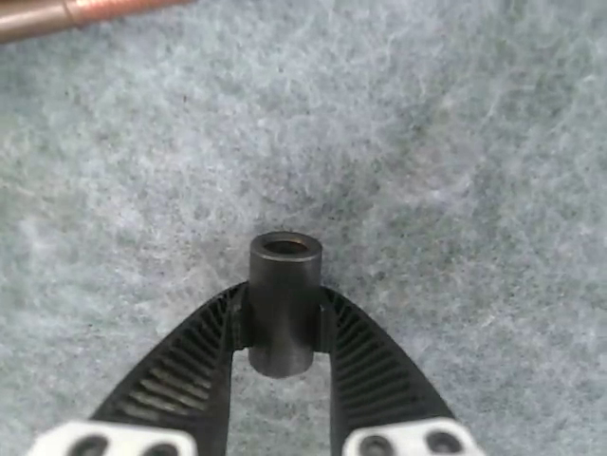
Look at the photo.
The spot at x=566, y=238 lies at roughly 0.129 m from the camera.
Behind the spot at x=88, y=20, at a greater camera distance, sits the spot at x=3, y=295, by 0.026 m.
The estimated depth of the spot at x=506, y=144 from the camera is 0.121 m.
